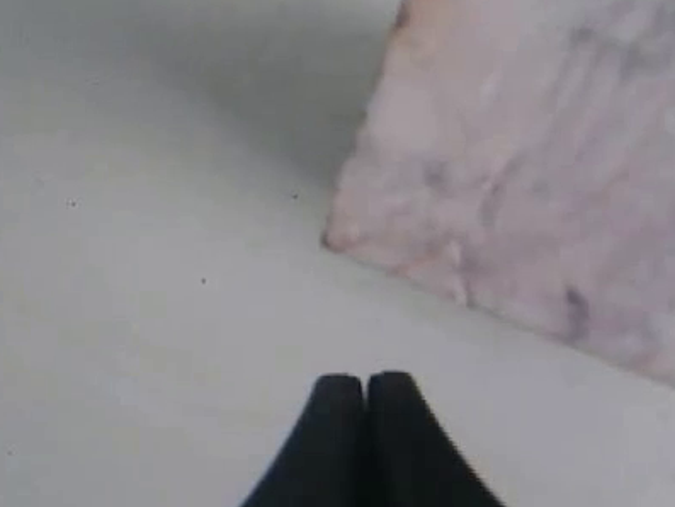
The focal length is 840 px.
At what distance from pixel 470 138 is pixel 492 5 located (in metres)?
0.013

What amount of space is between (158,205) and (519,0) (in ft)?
0.936

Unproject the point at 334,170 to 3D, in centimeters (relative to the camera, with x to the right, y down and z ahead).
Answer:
(-0.1, -3.2, 32.3)

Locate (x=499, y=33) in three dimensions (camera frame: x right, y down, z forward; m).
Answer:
(0.015, -0.021, 0.077)

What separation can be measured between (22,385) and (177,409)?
7.4 cm

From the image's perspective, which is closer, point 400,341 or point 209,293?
point 400,341

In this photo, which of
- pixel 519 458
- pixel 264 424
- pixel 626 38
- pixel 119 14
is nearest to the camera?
pixel 626 38

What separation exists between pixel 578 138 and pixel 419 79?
16 mm

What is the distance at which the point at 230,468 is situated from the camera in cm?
33.5

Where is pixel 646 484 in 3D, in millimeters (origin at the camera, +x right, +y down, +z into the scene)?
(104, 77, 287)

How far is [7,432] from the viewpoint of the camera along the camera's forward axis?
0.368 meters

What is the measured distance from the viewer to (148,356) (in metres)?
0.348

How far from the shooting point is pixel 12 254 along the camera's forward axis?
369 mm

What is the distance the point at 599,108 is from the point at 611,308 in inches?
0.71

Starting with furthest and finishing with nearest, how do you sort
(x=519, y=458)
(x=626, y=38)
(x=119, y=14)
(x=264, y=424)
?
(x=119, y=14), (x=264, y=424), (x=519, y=458), (x=626, y=38)

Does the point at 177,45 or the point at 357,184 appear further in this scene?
the point at 177,45

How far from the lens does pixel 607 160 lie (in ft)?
0.243

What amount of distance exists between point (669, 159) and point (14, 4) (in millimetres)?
358

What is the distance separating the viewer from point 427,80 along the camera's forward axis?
0.079m

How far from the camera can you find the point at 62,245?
0.361 m

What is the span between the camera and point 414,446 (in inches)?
3.75

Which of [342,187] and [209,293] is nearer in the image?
[342,187]

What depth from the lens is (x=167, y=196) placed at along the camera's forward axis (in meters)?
0.346
